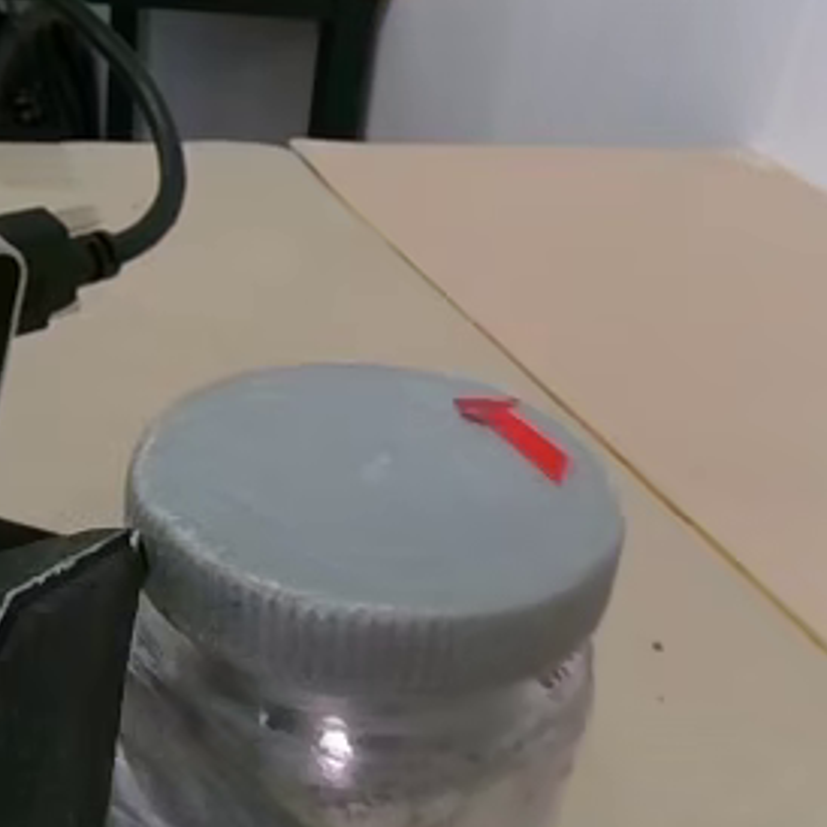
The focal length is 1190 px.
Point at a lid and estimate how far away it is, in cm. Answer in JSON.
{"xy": [354, 526], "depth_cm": 11.2}
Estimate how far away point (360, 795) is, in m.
0.115
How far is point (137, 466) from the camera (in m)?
0.123
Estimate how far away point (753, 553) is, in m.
0.426
